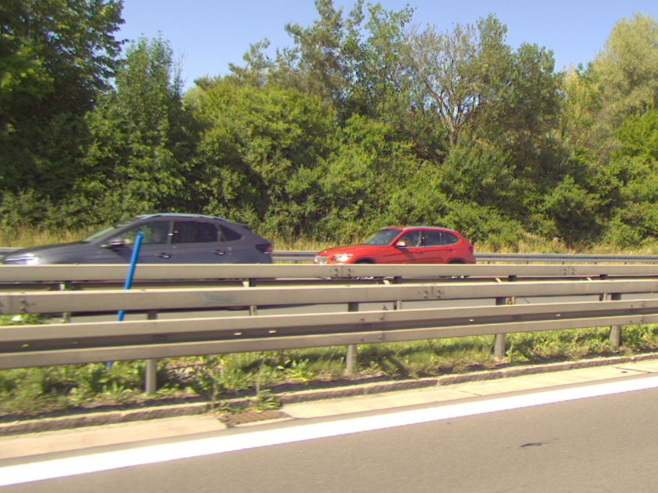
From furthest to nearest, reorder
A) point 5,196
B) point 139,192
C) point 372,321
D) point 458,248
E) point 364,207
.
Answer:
point 364,207, point 139,192, point 5,196, point 458,248, point 372,321

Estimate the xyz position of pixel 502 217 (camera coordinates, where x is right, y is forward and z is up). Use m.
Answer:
(8.61, 31.18, 1.40)

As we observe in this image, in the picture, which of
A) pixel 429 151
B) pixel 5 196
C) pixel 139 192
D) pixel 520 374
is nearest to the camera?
pixel 520 374

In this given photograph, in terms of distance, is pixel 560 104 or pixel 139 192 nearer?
pixel 139 192

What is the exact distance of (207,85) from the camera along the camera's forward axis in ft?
94.2

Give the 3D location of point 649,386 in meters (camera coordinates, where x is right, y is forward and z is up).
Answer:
(3.26, 6.33, -1.37)

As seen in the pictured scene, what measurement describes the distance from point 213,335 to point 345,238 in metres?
6.32

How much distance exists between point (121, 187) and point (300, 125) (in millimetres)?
8260

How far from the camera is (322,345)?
6814 mm

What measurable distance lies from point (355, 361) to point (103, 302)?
8.35ft

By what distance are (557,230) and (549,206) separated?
4.38 feet

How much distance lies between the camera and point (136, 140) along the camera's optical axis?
924 inches

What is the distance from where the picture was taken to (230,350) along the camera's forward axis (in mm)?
6712

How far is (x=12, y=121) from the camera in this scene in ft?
75.9

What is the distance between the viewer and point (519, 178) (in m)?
33.1

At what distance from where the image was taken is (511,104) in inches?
1245

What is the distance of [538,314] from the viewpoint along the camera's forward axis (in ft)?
24.4

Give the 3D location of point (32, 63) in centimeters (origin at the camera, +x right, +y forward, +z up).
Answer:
(-988, 2244, 591)

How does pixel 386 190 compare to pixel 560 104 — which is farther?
pixel 560 104

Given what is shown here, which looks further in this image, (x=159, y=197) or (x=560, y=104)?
(x=560, y=104)

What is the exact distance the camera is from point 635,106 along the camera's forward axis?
46.9 m

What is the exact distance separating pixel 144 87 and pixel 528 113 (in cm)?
1912

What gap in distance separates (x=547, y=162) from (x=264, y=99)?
55.6 ft
